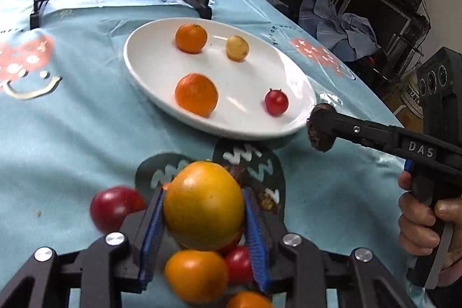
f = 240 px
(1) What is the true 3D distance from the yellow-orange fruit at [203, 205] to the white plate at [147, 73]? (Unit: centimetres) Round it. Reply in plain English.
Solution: I get 22 cm.
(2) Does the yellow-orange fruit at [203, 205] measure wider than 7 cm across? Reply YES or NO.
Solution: NO
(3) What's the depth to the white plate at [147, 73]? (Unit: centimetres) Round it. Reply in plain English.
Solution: Depth: 28 cm.
